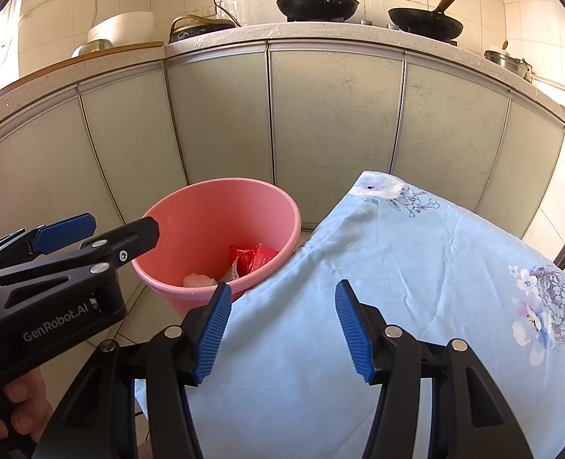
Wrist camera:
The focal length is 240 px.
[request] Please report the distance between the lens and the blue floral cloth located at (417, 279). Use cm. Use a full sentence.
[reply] From the lens, the blue floral cloth located at (417, 279) is about 22.2 cm away.
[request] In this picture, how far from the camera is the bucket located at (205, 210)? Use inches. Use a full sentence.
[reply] The camera is separated from the bucket located at (205, 210) by 15.1 in.
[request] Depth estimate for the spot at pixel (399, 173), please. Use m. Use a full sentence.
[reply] The distance from the camera to the spot at pixel (399, 173) is 0.697 m.
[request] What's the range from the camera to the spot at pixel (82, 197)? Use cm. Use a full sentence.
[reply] The spot at pixel (82, 197) appears at a camera distance of 44.3 cm.
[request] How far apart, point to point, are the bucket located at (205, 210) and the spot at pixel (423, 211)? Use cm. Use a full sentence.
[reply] From the bucket located at (205, 210) to the spot at pixel (423, 211) it is 34.3 cm.
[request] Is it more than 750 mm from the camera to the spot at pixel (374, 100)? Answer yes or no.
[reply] No.
